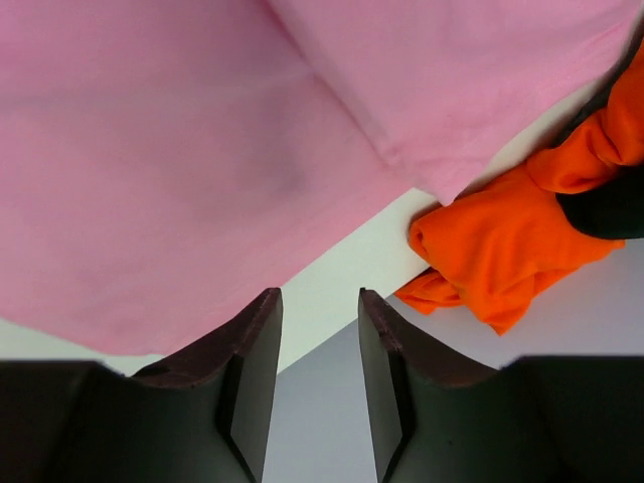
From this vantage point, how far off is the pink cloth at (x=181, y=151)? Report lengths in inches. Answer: around 6.3 inches
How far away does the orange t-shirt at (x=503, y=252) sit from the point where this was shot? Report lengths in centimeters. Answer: around 28.4 centimeters
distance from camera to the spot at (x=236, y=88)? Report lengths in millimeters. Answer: around 148 millimeters
